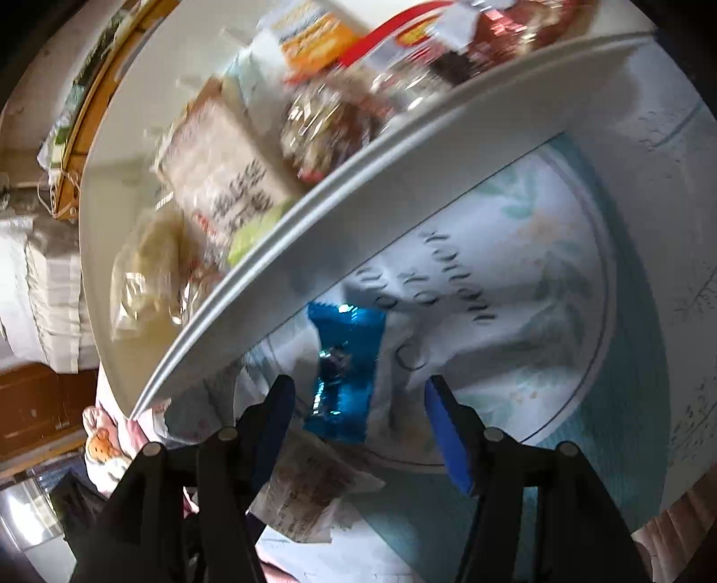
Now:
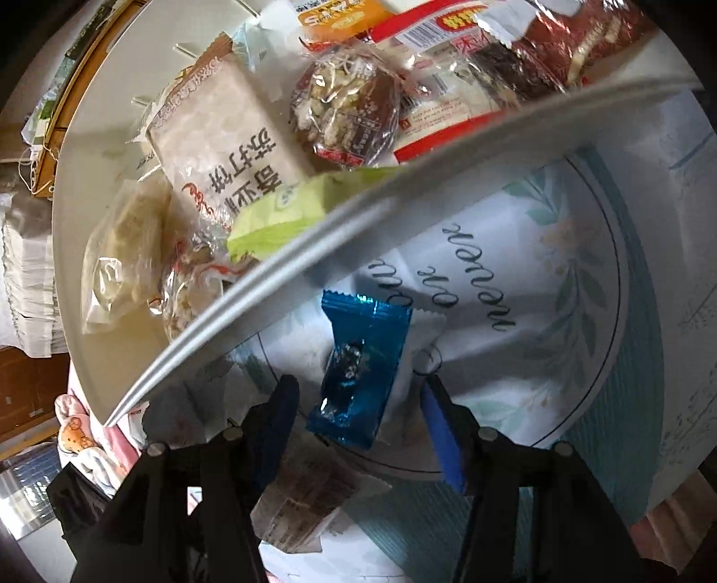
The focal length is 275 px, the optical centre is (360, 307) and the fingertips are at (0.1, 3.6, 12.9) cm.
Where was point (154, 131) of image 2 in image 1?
[165, 166]
